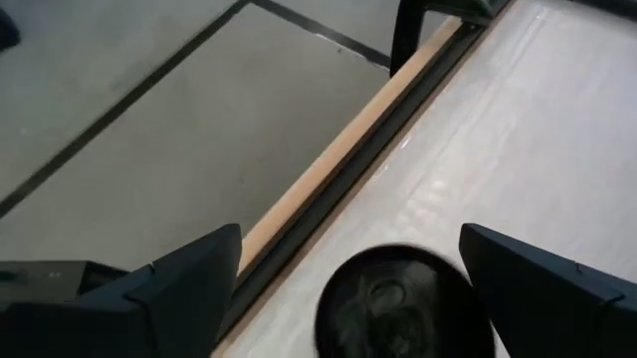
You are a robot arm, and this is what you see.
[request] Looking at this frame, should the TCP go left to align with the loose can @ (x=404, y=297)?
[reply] nope
